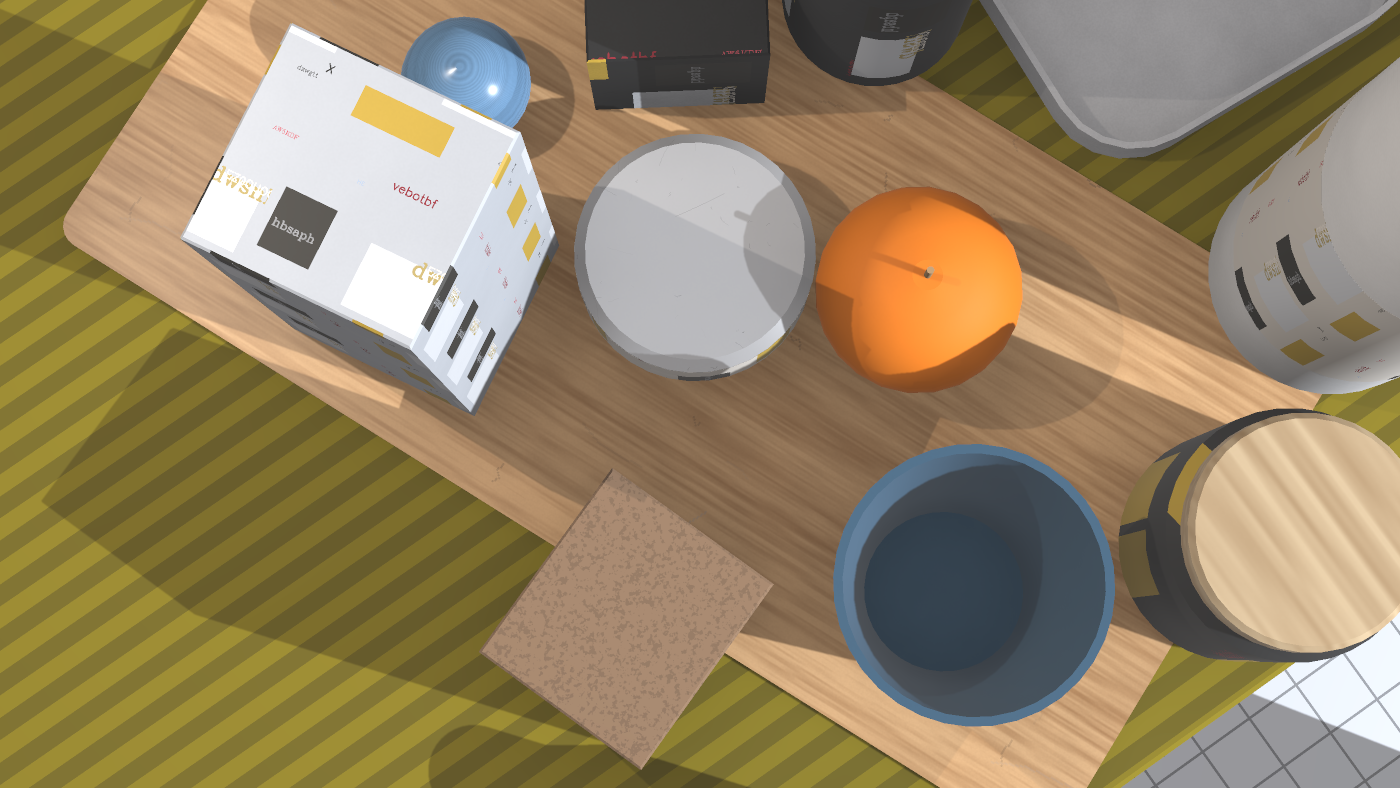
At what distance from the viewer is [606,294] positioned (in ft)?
2.679

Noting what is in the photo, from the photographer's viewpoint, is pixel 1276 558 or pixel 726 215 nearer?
pixel 1276 558

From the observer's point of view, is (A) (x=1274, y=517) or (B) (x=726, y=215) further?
(B) (x=726, y=215)

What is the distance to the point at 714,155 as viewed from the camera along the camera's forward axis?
2.697 feet

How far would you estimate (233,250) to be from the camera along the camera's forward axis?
2.168ft

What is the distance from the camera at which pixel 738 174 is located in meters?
0.821

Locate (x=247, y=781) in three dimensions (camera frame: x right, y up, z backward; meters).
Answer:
(-0.162, -0.138, -0.836)

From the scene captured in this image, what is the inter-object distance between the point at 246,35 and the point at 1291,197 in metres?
0.382

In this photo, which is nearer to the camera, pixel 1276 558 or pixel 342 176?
pixel 342 176

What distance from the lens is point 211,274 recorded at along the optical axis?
0.853m

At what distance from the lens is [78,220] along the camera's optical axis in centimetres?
85.5

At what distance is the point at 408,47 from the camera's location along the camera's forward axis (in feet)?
2.828

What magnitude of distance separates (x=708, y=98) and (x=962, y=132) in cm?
9.5

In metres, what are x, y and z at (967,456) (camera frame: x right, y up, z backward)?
(0.086, -0.020, -0.753)

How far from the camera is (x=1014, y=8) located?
2.833 feet

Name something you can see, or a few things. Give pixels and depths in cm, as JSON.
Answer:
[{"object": "box", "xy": [626, 618], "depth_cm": 74.2}]

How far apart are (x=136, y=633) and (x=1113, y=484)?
35.6 cm

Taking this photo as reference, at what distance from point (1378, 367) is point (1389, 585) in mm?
80
